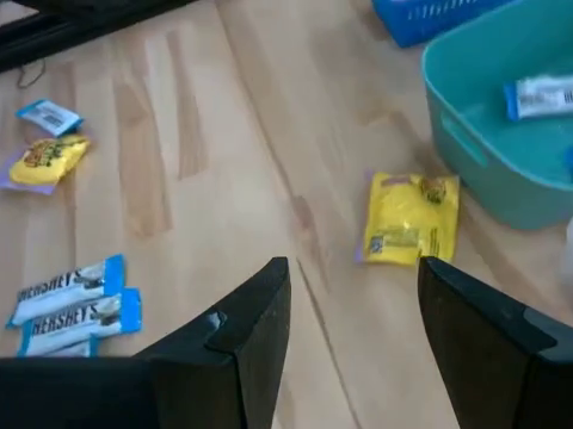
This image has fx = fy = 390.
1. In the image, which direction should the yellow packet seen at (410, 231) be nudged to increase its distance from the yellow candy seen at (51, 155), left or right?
right
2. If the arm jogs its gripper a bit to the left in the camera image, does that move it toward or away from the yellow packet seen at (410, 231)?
away from
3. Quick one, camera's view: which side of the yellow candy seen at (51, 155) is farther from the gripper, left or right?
left
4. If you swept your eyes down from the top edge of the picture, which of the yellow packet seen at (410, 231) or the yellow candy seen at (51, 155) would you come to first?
the yellow candy
